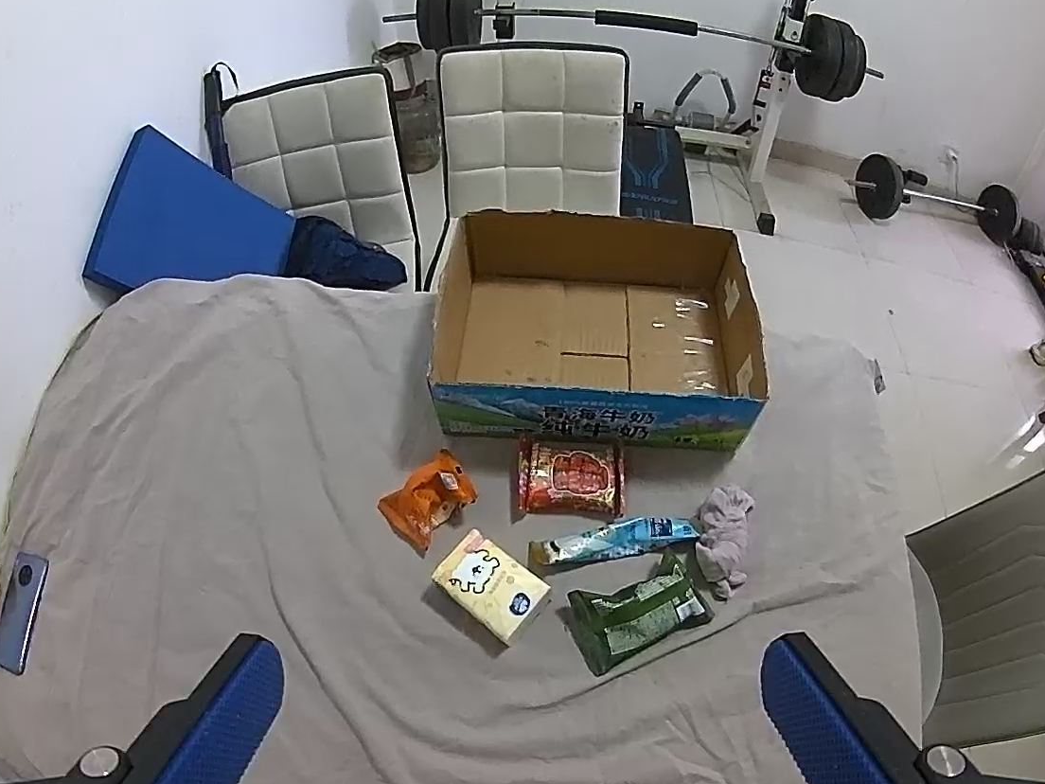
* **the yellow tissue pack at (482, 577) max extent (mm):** 90
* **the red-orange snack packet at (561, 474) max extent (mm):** 104
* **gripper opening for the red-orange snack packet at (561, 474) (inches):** 2.6
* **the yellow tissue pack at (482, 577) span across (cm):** 6.0
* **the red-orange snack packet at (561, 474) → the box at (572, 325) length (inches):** 8.2
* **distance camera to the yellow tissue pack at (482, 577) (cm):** 50.0
